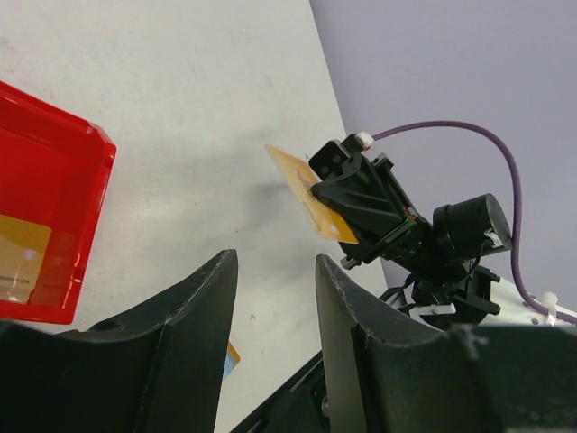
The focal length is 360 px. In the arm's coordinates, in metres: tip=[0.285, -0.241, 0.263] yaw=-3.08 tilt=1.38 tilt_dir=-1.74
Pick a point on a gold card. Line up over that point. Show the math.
Gold card: at (327, 221)
Where the gripper would land: (54, 308)
Error right in the image ~ 0.083 m
Error up in the image ~ 0.052 m
Image right, in the arm's axes = (cos(yaw), sin(yaw)) = (cos(-3.08), sin(-3.08)) = (-0.998, -0.062)
Image up, in the arm's axes = (-sin(yaw), cos(yaw)) = (0.062, -0.998)
Move = error right * image right + error up * image up = 0.083 * (-0.998, -0.062) + 0.052 * (0.062, -0.998) = (-0.080, -0.057) m
Goal = tip + move = (0.285, -0.241) + (-0.080, -0.057) = (0.205, -0.298) m
Distance to move = sqrt((-0.080)**2 + (-0.057)**2) = 0.098 m
Lined up to begin with (within 0.02 m)? 0.098 >= 0.02, so no
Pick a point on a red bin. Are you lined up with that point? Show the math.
Red bin: at (57, 157)
Where the gripper would land: (54, 308)
Error right in the image ~ -0.031 m
Error up in the image ~ 0.132 m
Image right, in the arm's axes = (cos(yaw), sin(yaw)) = (cos(-3.08), sin(-3.08)) = (-0.998, -0.062)
Image up, in the arm's axes = (-sin(yaw), cos(yaw)) = (0.062, -0.998)
Move = error right * image right + error up * image up = -0.031 * (-0.998, -0.062) + 0.132 * (0.062, -0.998) = (0.039, -0.130) m
Goal = tip + move = (0.285, -0.241) + (0.039, -0.130) = (0.324, -0.371) m
Distance to move = sqrt(0.039**2 + (-0.130)**2) = 0.136 m
Lined up (within 0.02 m)? 0.136 >= 0.02, so no
